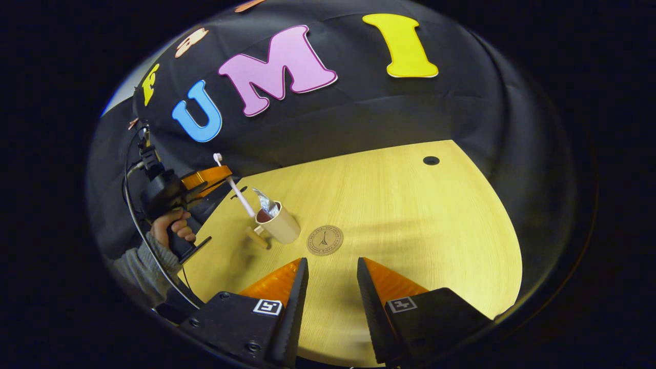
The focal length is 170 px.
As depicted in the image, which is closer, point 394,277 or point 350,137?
point 394,277

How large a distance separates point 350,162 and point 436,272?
18.92 inches

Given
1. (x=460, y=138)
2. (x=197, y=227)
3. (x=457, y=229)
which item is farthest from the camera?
(x=197, y=227)

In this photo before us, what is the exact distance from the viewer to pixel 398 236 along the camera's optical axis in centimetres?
28.6

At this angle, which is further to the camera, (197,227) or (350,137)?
(197,227)

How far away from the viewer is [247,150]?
2.215 feet

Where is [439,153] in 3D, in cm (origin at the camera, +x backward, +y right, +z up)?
(-42.8, 35.2, 13.0)

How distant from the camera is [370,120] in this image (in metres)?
0.491

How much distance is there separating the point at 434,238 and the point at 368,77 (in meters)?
0.493

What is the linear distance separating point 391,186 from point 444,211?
16.3 centimetres

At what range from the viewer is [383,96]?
410 mm

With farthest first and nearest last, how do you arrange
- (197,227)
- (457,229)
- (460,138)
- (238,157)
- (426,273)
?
(197,227) → (238,157) → (460,138) → (457,229) → (426,273)

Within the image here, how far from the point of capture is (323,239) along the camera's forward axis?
0.354 meters

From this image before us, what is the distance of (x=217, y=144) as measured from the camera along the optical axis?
642mm

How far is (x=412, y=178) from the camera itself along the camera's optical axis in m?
0.396

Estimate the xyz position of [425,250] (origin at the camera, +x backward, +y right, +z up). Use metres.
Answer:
(-0.236, 0.170, -0.121)

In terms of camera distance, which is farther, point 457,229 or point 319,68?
point 319,68

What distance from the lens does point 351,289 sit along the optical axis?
0.761 ft

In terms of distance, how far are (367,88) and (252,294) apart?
0.554 metres

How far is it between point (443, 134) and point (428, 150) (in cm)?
11.0

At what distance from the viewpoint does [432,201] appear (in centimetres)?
31.2

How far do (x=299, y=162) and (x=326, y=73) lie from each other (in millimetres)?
437

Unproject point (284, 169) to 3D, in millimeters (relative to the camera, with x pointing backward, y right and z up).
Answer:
(-766, -212, 106)
